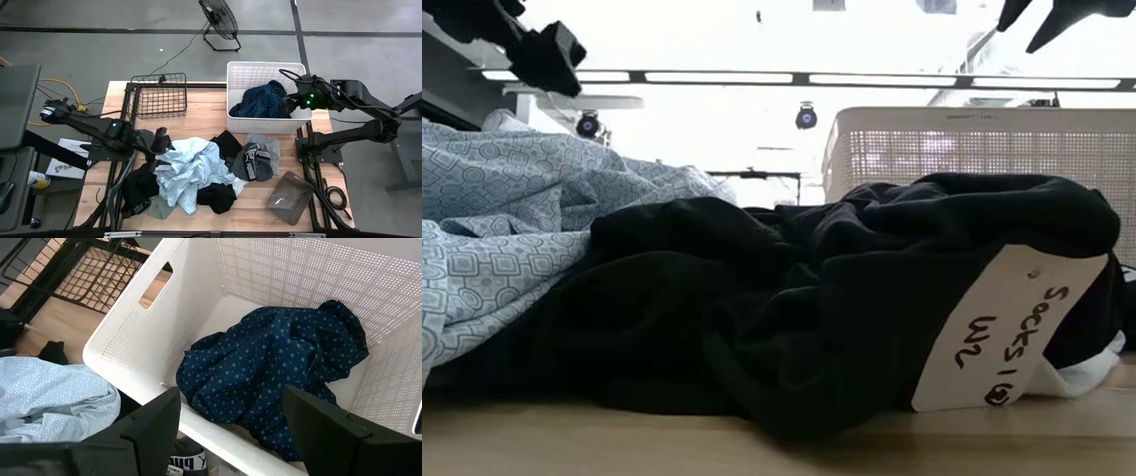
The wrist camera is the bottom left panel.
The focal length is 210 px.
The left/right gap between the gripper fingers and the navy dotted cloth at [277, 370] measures 7cm right.
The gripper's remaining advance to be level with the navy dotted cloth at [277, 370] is 17cm.
